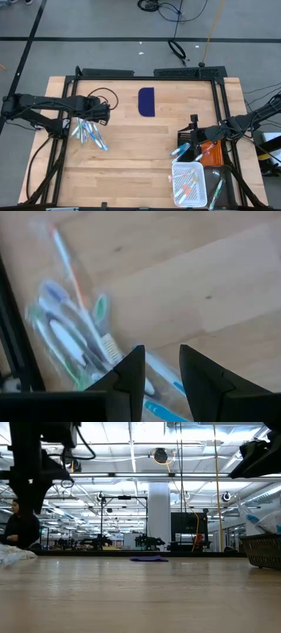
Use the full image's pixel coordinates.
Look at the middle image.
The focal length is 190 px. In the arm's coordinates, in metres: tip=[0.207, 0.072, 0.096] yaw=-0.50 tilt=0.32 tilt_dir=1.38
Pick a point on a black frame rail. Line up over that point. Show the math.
Black frame rail: pixel (3, 312)
Going straight down, the gripper lands at: (162, 330)
Gap right in the image ≈ -0.195 m
Gap up in the image ≈ 0.022 m
Image right, in the arm's axes = (cos(yaw), sin(yaw)) = (cos(-0.50), sin(-0.50)) = (0.878, -0.479)
Image up, in the arm's axes = (-sin(yaw), cos(yaw)) = (0.479, 0.878)
Move = gap right * image right + gap up * image up = -0.195 * (0.878, -0.479) + 0.022 * (0.479, 0.878) = (-0.161, 0.113) m
Target = tip + move = (0.207, 0.072) + (-0.161, 0.113) = (0.046, 0.185) m
Length of the move = sqrt((-0.161)^2 + 0.113^2) = 0.197 m
Lined up to begin with (within 0.02 m)? 0.197 >= 0.02, so no
